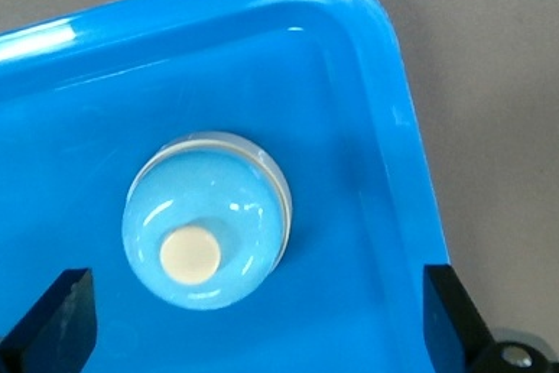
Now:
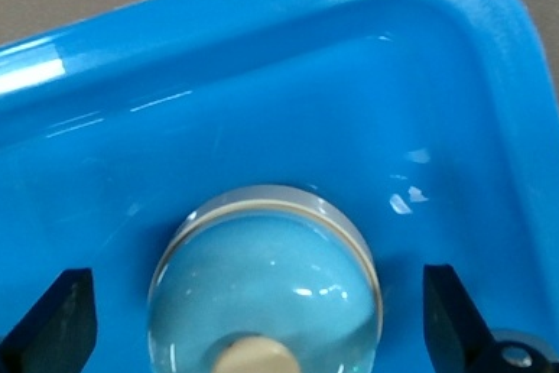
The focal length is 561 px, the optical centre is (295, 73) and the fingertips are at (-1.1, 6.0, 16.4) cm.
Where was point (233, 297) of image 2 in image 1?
[181, 203]
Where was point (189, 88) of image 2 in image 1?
[164, 58]
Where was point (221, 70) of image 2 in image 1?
[188, 46]
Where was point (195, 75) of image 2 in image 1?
[168, 49]
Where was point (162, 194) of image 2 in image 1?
[140, 133]
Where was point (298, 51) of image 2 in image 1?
[245, 35]
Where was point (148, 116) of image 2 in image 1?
[131, 77]
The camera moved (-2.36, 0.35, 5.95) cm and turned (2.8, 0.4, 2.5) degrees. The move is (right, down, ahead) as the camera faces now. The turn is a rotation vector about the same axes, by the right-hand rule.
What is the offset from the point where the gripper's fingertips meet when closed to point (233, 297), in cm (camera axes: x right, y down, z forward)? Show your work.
Match in image 1: (181, 203)
Lens distortion: small
Corrected for the turn = (181, 203) rotated by (-2.8, -0.4, -2.5) degrees = (182, 237)
Shift in y = 237 - 297 = -60 px
Pixels from centre = 237 - 73 = 164 px
Depth = (focal length * move down - pixels from centre * move ahead) / shift = (561 * 0.35 - 164 * 5.95) / (-60) = (196.35 - 975.8) / (-60) = -779.45 / (-60) = 13.0 cm
Right of the camera = (x - centre x) * depth / focal length = (233 - 295) * 13.0 / 561 = -1.4 cm
Down from the camera = (y - centre y) * depth / focal length = (297 - 73) * 13.0 / 561 = 5.2 cm
From the fingertips = (right, down, depth) - fingertips = (-1.4, 5.2, 13.0) - (-1.1, 6.0, 16.4) = (-0.3, -0.8, -3.4) cm
Between the fingers? maybe
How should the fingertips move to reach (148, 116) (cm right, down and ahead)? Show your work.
Match in image 1: (131, 77)
Lens distortion: small
Corrected for the turn = (131, 77) rotated by (-2.8, -0.4, -2.5) degrees = (127, 112)
Shift in x = 127 - 148 = -21 px
Pixels from centre = 127 - 295 = -168 px
Depth = (focal length * move right - pixels from centre * move ahead) / shift = (561 * (-2.36) - (-168) * 5.95) / (-21) = (-1323.96 - (-999.6)) / (-21) = -324.36 / (-21) = 15.4 cm
Right of the camera = (x - centre x) * depth / focal length = (148 - 295) * 15.4 / 561 = -4.0 cm
Down from the camera = (y - centre y) * depth / focal length = (116 - 73) * 15.4 / 561 = 1.2 cm
From the fingertips = (right, down, depth) - fingertips = (-4.0, 1.2, 15.4) - (-1.1, 6.0, 16.4) = (-2.9, -4.8, -1.0) cm
Between the fingers? no
